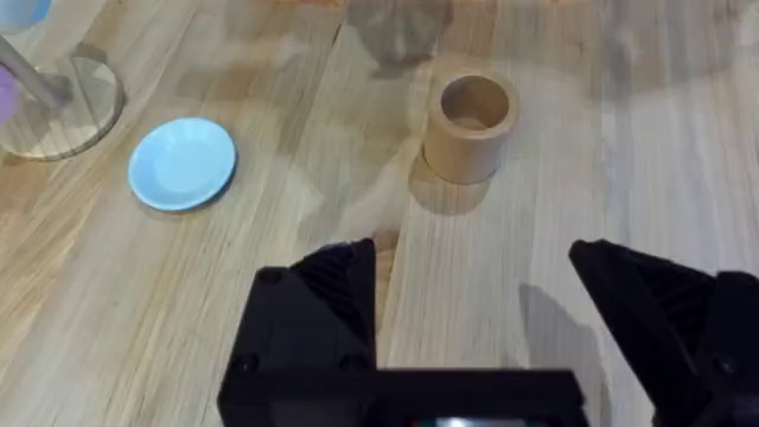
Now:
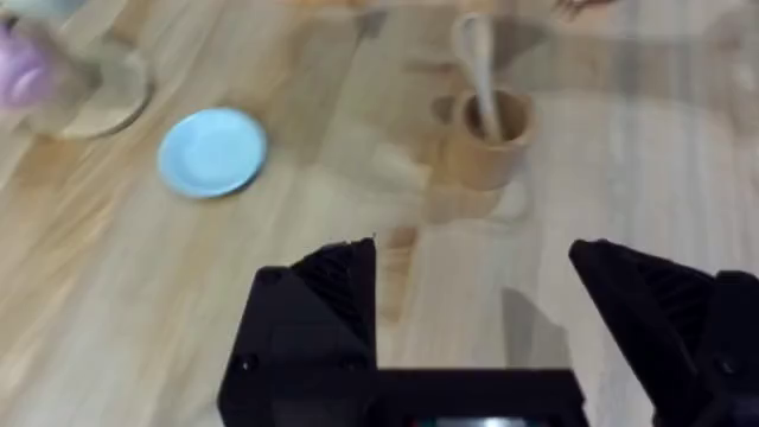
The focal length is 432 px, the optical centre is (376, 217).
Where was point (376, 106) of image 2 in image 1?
[352, 104]
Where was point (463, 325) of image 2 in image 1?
[452, 329]
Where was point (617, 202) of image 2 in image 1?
[612, 187]
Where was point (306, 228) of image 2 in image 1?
[282, 235]
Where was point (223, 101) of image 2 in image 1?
[194, 110]
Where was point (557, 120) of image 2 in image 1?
[544, 105]
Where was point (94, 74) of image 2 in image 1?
[62, 90]
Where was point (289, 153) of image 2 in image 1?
[263, 159]
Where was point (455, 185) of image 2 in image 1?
[438, 181]
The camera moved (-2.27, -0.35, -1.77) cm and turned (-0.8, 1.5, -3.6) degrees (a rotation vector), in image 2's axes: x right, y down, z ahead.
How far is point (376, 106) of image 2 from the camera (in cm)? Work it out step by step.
Match in image 1: (352, 104)
Lens distortion: small
With the camera's turn undone = (352, 104) rotated by (0.8, -1.5, 3.6) degrees = (348, 96)
Disparity in x = 348 - 376 = -28 px
Pixels from centre = 348 - 376 = -28 px
Depth = (focal length * move right - pixels from centre * move ahead) / disparity = (432 * (-2.27) - (-28) * (-1.77)) / (-28) = (-980.64 - 49.56) / (-28) = -1030.2 / (-28) = 36.8 cm
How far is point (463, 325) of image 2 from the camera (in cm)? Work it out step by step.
Match in image 1: (452, 329)
Lens distortion: small
With the camera's turn undone = (452, 329) rotated by (0.8, -1.5, 3.6) degrees = (433, 326)
Disparity in x = 433 - 463 = -30 px
Pixels from centre = 433 - 376 = 57 px
Depth = (focal length * move right - pixels from centre * move ahead) / disparity = (432 * (-2.27) - 57 * (-1.77)) / (-30) = (-980.64 - (-100.89)) / (-30) = -879.75 / (-30) = 29.3 cm
